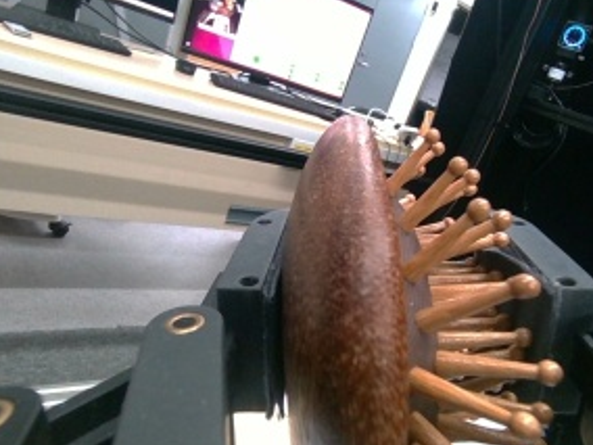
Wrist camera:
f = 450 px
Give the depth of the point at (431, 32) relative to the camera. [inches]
187.3 in, roughly.
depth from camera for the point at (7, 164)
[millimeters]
About 1180 mm.
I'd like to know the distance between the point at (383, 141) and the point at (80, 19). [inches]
About 42.5 in.
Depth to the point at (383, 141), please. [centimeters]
159.6 cm.
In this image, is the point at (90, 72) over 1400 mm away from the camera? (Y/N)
N
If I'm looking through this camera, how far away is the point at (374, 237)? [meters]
0.075 m, roughly.
